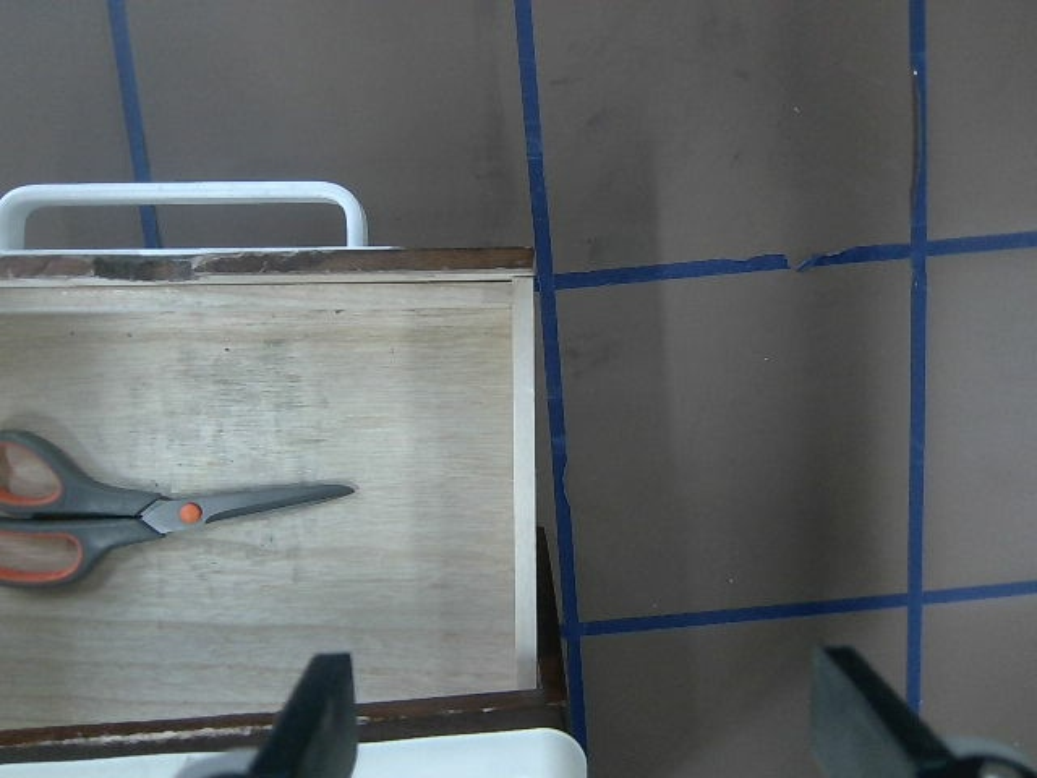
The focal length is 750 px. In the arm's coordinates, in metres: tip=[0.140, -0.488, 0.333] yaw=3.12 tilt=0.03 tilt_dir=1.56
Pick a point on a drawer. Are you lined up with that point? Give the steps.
Drawer: pixel (405, 423)
Spot straight below the gripper: (541, 417)
Offset right in the image ≈ -0.069 m
Offset up in the image ≈ 0.018 m
Image right, in the arm's axes = (cos(yaw), sin(yaw)) = (cos(3.12), sin(3.12)) = (-1.000, 0.022)
Image up, in the arm's axes = (-sin(yaw), cos(yaw)) = (-0.022, -1.000)
Move = offset right * image right + offset up * image up = -0.069 * (-1.000, 0.022) + 0.018 * (-0.022, -1.000) = (0.069, -0.020) m
New position = tip + move = (0.140, -0.488) + (0.069, -0.020) = (0.209, -0.508) m
Length of the move = sqrt(0.069^2 + (-0.020)^2) = 0.072 m
Lined up (within 0.02 m)? 0.072 >= 0.02, so no
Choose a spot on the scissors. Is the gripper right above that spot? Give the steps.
Scissors: pixel (162, 516)
Spot straight below the gripper: (541, 417)
Offset right in the image ≈ -0.188 m
Offset up in the image ≈ -0.025 m
Image right, in the arm's axes = (cos(yaw), sin(yaw)) = (cos(3.12), sin(3.12)) = (-1.000, 0.022)
Image up, in the arm's axes = (-sin(yaw), cos(yaw)) = (-0.022, -1.000)
Move = offset right * image right + offset up * image up = -0.188 * (-1.000, 0.022) + (-0.025) * (-0.022, -1.000) = (0.189, 0.021) m
New position = tip + move = (0.140, -0.488) + (0.189, 0.021) = (0.329, -0.467) m
Length of the move = sqrt(0.189^2 + 0.021^2) = 0.190 m
Lined up (within 0.02 m)? 0.190 >= 0.02, so no
